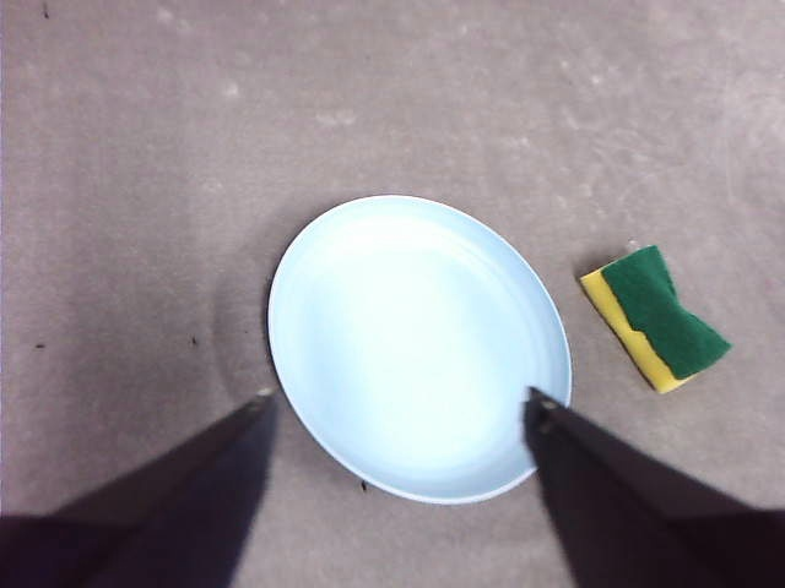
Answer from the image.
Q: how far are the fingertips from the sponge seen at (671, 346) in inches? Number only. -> 13.6
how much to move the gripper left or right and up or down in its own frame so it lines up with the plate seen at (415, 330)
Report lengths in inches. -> 0.3 to the right / 3.1 down
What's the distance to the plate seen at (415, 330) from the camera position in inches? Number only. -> 14.4
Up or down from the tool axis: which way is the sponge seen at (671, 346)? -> down
